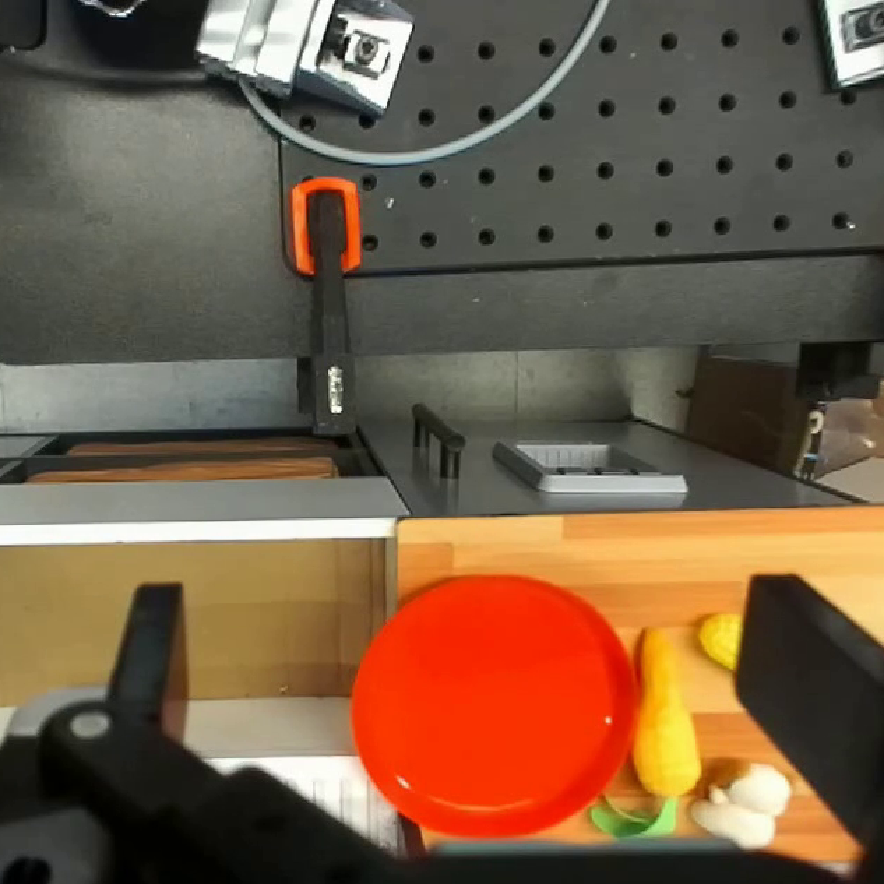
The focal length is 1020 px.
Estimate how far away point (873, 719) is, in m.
0.127
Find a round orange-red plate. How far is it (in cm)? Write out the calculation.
Position in the image: (495, 700)
Edges: (352, 707), (636, 707)
Size in the image = 636 - 352 = 284 px
Physical size ≈ 18.5 cm
Depth = focal length * physical size / size in the image = 1020 * 18.5 / 284 = 66.4 cm
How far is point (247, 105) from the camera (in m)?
0.466
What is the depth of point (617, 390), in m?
1.290
